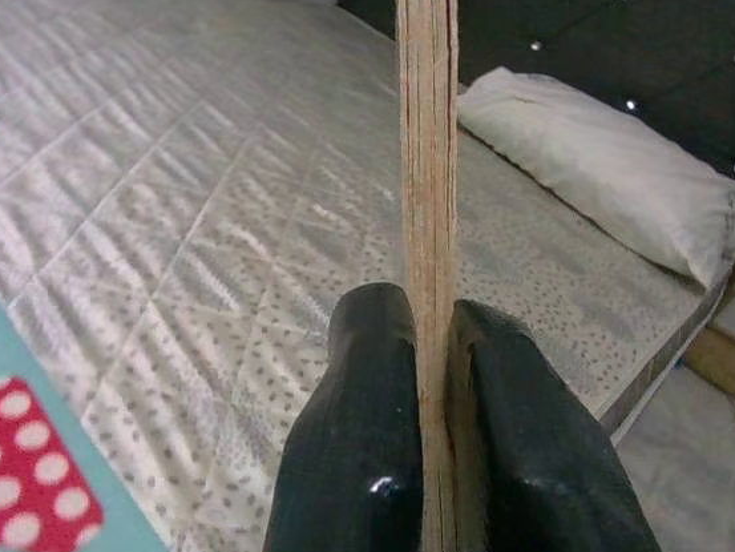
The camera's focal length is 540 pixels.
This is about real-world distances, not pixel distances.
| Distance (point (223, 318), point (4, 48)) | 0.58 m. |
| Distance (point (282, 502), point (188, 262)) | 0.53 m. |
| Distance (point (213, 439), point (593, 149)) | 0.88 m. |
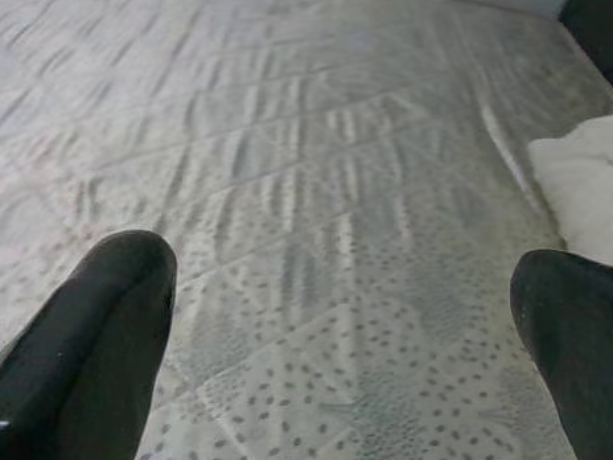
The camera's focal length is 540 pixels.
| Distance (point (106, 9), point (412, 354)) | 0.75 m. |
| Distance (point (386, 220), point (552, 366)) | 0.56 m. |
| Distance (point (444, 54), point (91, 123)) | 0.67 m. |
